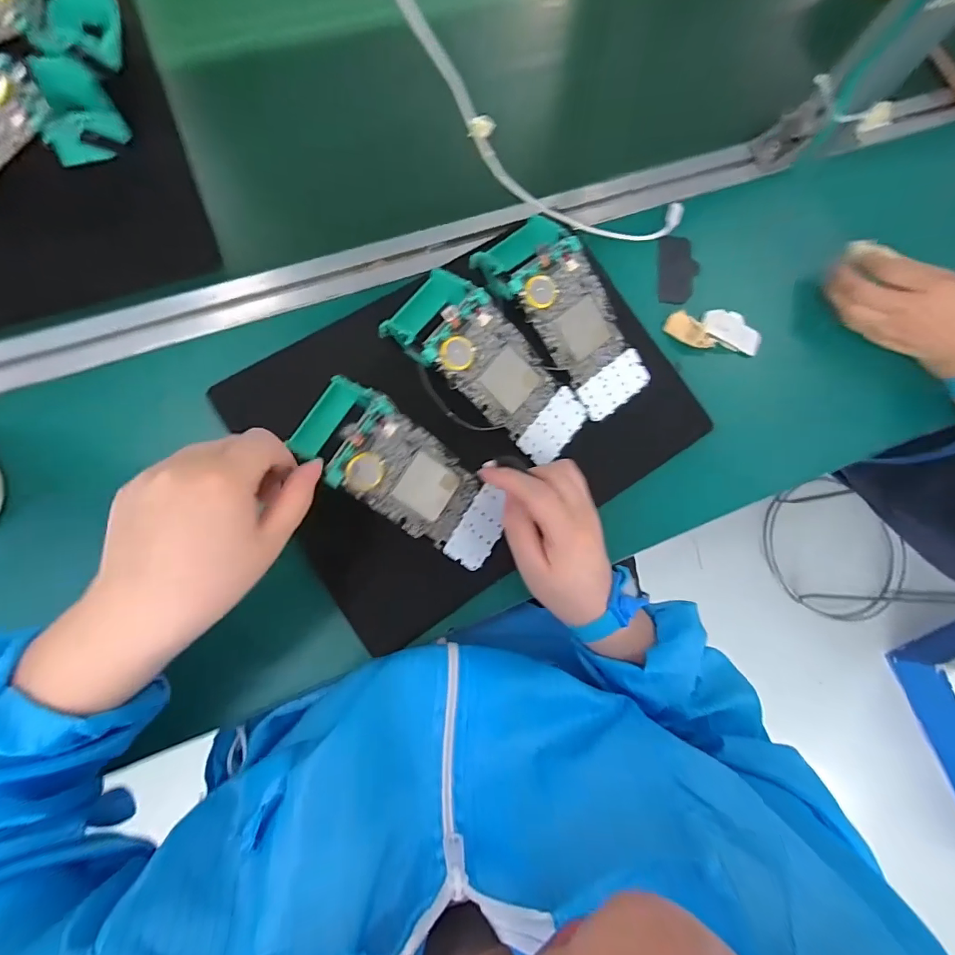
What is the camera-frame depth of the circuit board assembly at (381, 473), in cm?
35.1
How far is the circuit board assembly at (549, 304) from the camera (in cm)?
38.9
